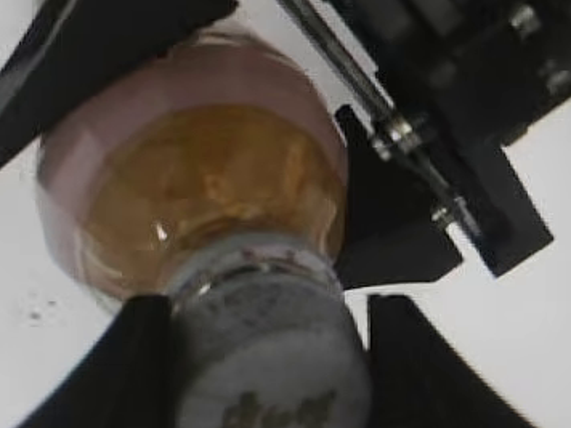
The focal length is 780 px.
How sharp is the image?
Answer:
Rather blurry and soft
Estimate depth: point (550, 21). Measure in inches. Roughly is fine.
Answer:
Its depth is about 5 inches.
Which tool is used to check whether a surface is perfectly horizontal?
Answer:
A spirit level
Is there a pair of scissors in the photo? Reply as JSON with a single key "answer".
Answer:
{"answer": "no"}
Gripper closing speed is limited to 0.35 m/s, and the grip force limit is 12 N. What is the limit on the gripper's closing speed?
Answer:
The gripper's closing speed is limited to 0.35 m/s.
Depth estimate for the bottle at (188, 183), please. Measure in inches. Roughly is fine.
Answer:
Somewhere near 5 inches.
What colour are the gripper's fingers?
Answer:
Black
